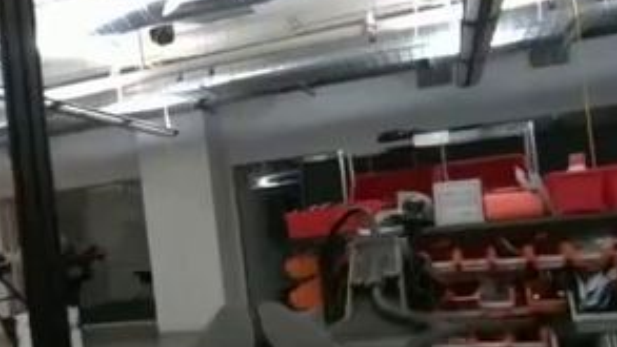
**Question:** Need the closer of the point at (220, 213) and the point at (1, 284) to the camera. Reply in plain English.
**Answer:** Pretty sure it's the point at (1, 284).

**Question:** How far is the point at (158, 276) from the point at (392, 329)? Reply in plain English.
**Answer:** Just about 4.96 m.

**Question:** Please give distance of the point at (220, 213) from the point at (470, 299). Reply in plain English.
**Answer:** Estimated: 3.26 m.

